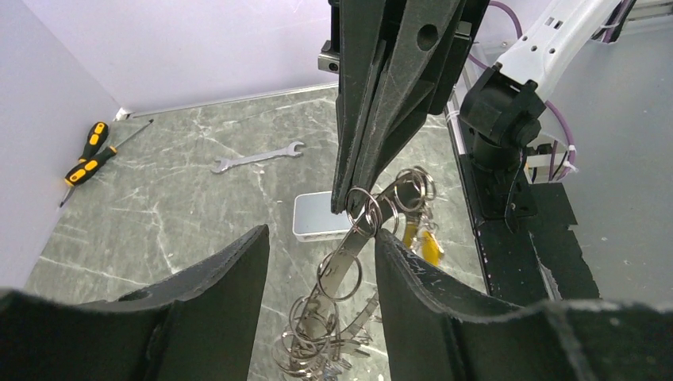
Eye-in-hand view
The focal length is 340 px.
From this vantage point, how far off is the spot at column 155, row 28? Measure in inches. 25.3
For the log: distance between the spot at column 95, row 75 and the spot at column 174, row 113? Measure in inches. 7.5
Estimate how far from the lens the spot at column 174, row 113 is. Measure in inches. 28.8
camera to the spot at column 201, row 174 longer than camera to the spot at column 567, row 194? Yes.
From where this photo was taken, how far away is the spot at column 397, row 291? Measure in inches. 3.8
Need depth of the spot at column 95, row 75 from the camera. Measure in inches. 28.6
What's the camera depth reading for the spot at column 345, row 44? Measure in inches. 5.5
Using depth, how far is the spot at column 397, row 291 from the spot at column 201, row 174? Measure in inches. 23.0
